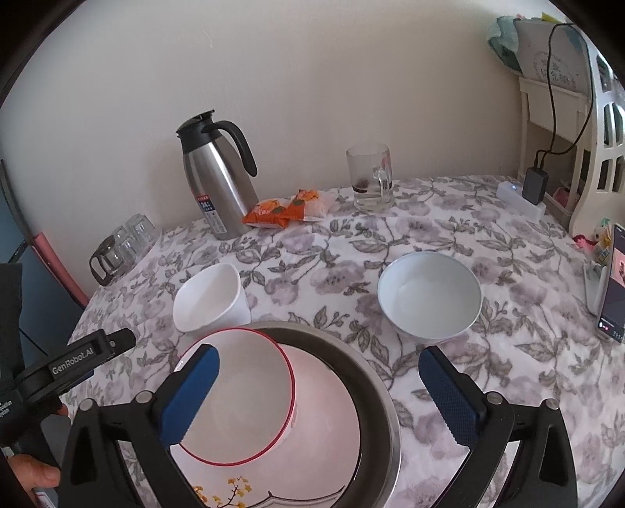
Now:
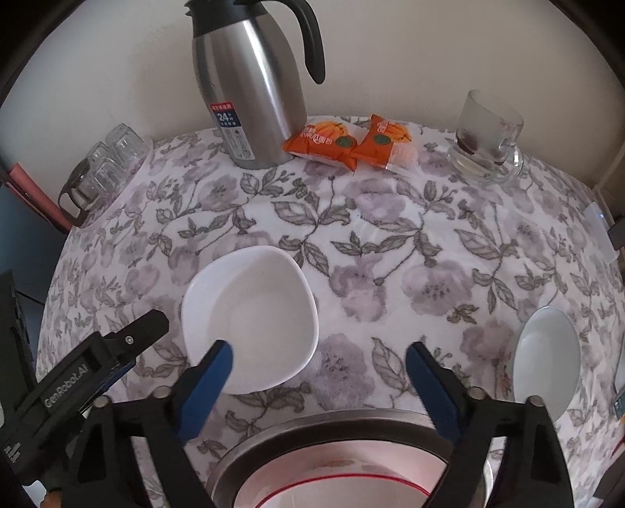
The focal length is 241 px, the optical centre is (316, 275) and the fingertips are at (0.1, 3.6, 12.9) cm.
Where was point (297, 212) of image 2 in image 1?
[248, 256]
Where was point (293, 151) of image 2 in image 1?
[248, 222]
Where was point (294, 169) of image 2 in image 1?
[251, 235]
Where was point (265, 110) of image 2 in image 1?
[228, 197]
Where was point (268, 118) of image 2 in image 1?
[231, 202]
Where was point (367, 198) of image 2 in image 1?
[290, 239]
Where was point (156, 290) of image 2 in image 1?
[162, 313]
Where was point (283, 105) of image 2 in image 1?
[239, 194]
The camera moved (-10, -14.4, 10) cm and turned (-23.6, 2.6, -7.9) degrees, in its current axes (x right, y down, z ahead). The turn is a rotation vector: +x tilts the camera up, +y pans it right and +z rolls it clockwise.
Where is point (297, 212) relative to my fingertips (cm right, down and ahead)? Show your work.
Match in image 1: (248, 256)
Lens distortion: small
Corrected for the turn = (248, 256) rotated by (23.6, -2.6, 7.9) degrees = (237, 133)
Disparity in y = 133 - 212 = -79 px
Pixels from centre = 133 - 275 = -142 px
Depth = (focal length * move down - pixels from centre * move ahead) / disparity = (241 * (-14.4) - (-142) * 10) / (-79) = (-3470.4 - (-1420)) / (-79) = -2050.4 / (-79) = 26.0 cm
Right of the camera = (x - centre x) * depth / focal length = (297 - 316) * 26.0 / 241 = -2.0 cm
Down from the camera = (y - centre y) * depth / focal length = (212 - 275) * 26.0 / 241 = -6.8 cm
Offset = (right, down, depth) - fingertips = (-2.0, -6.8, 26.0) - (0.1, 3.6, 12.9) = (-2.1, -10.4, 13.1) cm
Would closing now pinch that exact spot? no
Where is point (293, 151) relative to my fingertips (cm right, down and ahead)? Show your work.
Match in image 1: (248, 222)
Lens distortion: too large to triangulate
Depth by eye ~ 27.7 cm
Right of the camera ~ -2.9 cm
Down from the camera ~ -15.8 cm
Offset = (right, down, depth) - fingertips = (-2.9, -15.8, 27.7) - (0.1, 3.6, 12.9) = (-3.0, -19.4, 14.8) cm
Would closing now pinch that exact spot? no
